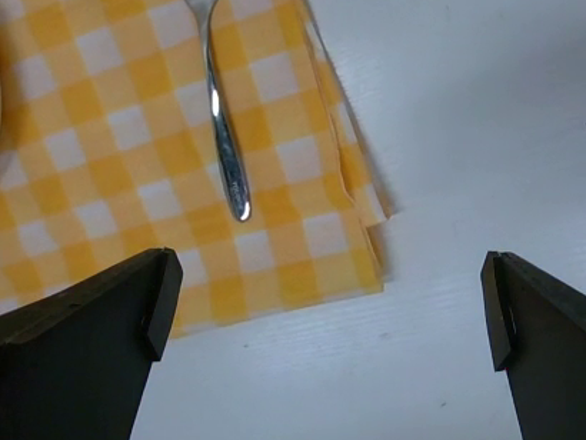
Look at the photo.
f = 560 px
Range to the spot at pixel (533,220)? Reply in plain English.
The camera is 12.5 inches from the spot at pixel (533,220).
Let me know the depth of the fork at (207,53). Reply in plain English.
13.2 inches from the camera.
i need the depth for the spot at pixel (568,215)
Reply in plain English.
It's 12.2 inches away.
distance from camera to the spot at pixel (546,133)? Reply in plain English.
Estimated at 11.8 inches.
Find the depth of the spot at pixel (103,62). Reply in plain English.
Estimated at 14.1 inches.
please estimate depth for the spot at pixel (203,77)
Reply in plain English.
Roughly 13.5 inches.
